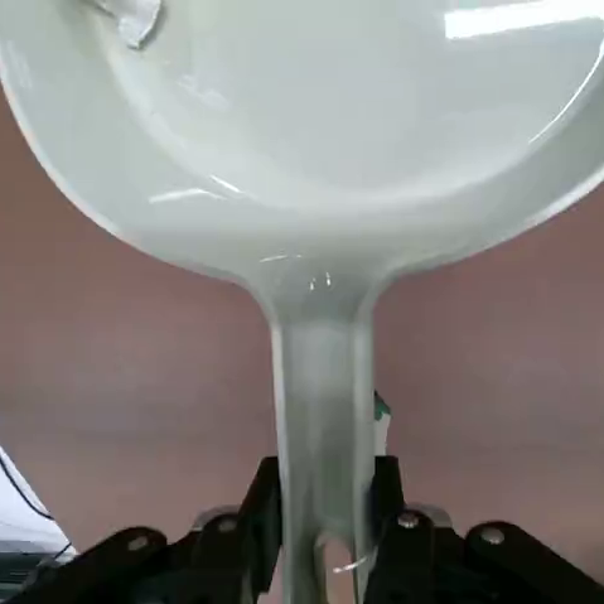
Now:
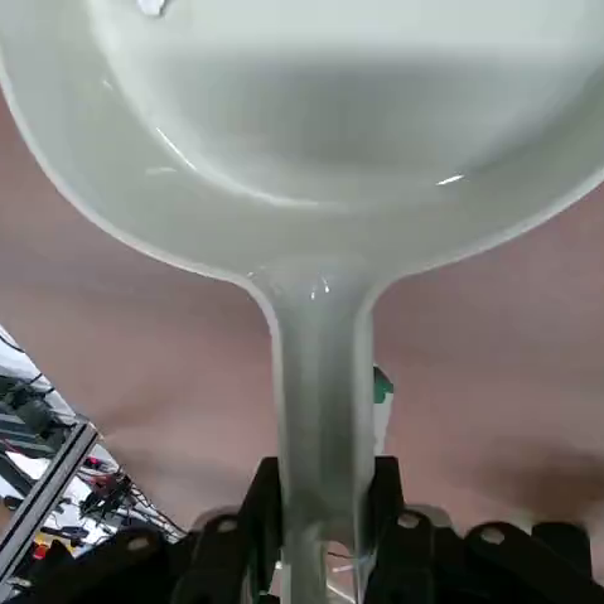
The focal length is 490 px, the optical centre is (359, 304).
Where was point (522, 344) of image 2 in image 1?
[600, 423]
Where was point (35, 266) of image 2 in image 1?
[74, 415]
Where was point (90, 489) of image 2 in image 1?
out of view
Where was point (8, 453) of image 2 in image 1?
out of view
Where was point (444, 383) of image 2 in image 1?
[520, 484]
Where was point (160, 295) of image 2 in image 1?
[205, 428]
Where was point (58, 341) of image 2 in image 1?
[92, 499]
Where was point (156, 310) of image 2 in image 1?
[200, 446]
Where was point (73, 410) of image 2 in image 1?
hidden
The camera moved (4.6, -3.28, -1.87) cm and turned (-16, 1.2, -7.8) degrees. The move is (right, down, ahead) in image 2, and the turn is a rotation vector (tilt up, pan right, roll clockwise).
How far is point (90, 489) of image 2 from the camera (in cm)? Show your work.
Same point in image 1: out of view, so can't triangulate
Estimated depth ~ 135.0 cm
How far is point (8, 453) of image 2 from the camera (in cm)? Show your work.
Same point in image 1: out of view, so can't triangulate
Estimated depth ~ 112.1 cm
